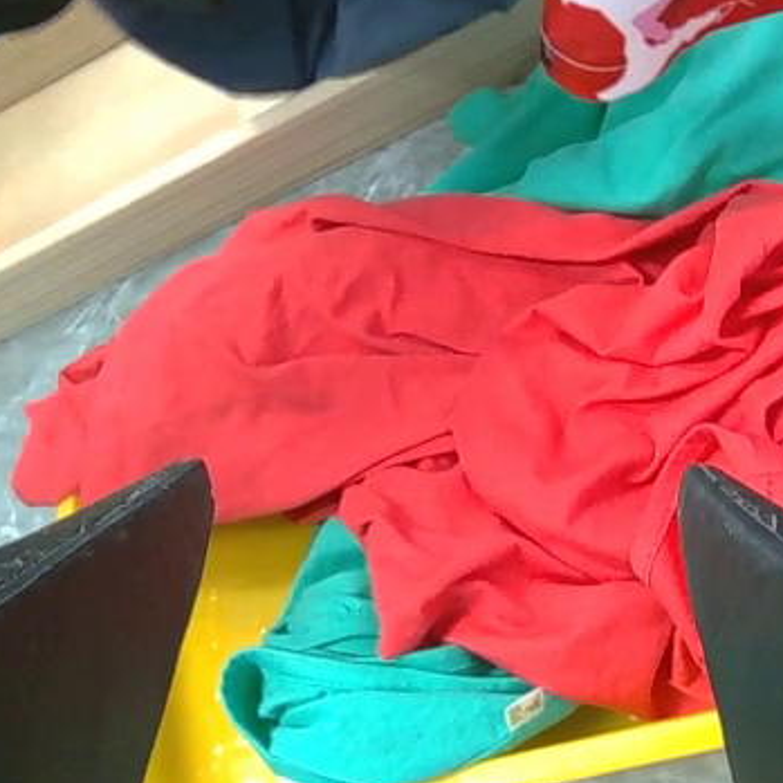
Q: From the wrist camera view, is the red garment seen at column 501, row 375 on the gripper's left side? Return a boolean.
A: false
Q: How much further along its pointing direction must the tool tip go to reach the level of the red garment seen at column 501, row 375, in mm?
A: 152 millimetres
